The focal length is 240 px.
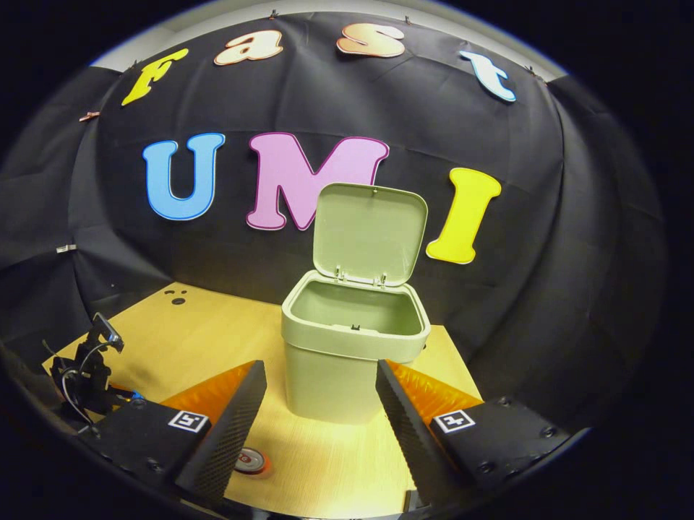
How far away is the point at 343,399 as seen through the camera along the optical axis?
0.940ft

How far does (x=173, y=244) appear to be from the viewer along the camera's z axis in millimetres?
635

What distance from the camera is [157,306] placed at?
1.907ft

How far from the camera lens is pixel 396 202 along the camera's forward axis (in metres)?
0.37

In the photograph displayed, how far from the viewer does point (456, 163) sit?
49.6cm

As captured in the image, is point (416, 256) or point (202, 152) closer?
point (416, 256)

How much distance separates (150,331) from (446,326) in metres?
0.96

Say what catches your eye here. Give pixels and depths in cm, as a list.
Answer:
- garbage bin [353,347]: 24.8 cm

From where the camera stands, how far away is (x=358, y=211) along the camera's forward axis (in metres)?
0.39

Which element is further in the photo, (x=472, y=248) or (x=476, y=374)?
(x=476, y=374)

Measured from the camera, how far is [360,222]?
1.298ft

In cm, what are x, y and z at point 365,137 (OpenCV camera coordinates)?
(5.2, -33.2, 48.5)

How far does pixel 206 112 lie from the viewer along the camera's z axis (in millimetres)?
433

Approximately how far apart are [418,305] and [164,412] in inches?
13.59

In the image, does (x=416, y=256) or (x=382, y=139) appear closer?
(x=416, y=256)

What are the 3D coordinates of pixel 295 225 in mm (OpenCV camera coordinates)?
(-135, -104, 599)

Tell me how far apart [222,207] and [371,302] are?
19.55 inches

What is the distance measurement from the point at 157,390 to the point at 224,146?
694 mm
